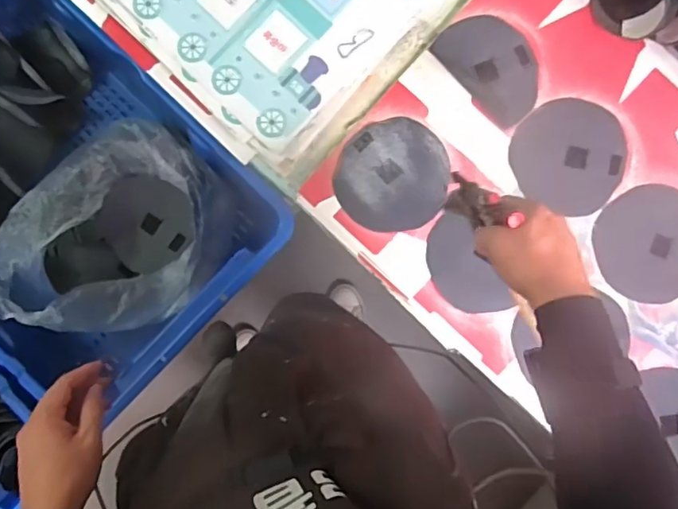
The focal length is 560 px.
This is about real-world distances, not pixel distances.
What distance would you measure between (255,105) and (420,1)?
0.264 meters

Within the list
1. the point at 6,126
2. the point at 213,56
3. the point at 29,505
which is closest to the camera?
the point at 29,505

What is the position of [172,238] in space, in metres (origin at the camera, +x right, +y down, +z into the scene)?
(-0.252, -0.025, 0.810)

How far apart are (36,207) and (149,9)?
0.314 metres

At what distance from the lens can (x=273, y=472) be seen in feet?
1.352

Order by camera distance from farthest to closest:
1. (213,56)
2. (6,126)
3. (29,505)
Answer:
1. (6,126)
2. (213,56)
3. (29,505)

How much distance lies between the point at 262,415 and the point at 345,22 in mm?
545

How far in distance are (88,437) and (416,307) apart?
445mm

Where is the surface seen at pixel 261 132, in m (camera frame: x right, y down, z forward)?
(-0.106, -0.164, 0.738)

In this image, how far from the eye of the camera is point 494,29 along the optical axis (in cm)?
78.6

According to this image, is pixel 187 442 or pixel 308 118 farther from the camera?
pixel 308 118

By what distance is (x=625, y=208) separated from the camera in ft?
2.559

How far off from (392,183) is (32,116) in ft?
1.802

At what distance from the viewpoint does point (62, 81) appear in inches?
34.31

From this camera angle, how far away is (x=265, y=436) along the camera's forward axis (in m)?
0.442

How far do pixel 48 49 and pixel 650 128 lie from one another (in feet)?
2.959

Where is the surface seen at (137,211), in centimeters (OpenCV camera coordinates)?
(-30.5, -6.5, 80.4)

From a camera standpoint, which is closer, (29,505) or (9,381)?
(29,505)

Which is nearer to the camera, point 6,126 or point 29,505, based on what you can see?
point 29,505

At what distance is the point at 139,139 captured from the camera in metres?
0.778

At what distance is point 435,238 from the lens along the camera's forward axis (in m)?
0.758

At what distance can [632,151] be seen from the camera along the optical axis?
787mm

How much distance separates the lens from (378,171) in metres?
0.758
